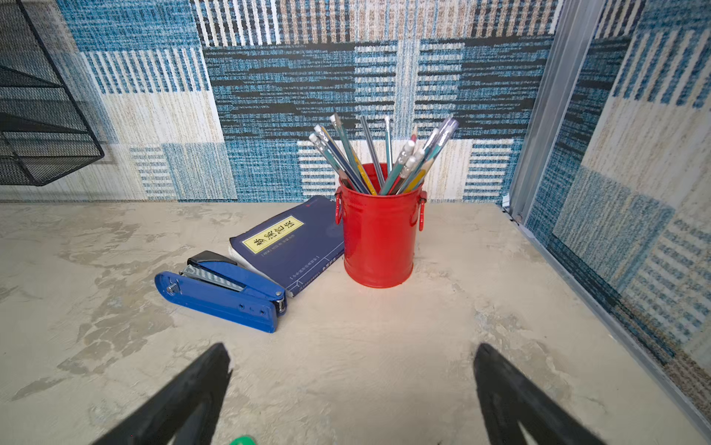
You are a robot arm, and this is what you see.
Tell me the distance from the viewpoint to point (433, 124). Answer in centimetres. Digits only.
=> 44.4
I want to know how far point (487, 394) is from the camera. Answer in centimetres. Digits only.
=> 8.6
Find which of point (578, 288) and point (491, 62) lies farther from the camera.
=> point (491, 62)
So how far away from us is point (137, 317) in this picture in centimetres? Digits only.
=> 27.3
what depth is point (136, 22) at
Answer in centimetres. Digits only.
=> 39.7
Please report the distance between the lens and point (164, 242). Answer in centimetres. Digits only.
=> 38.8
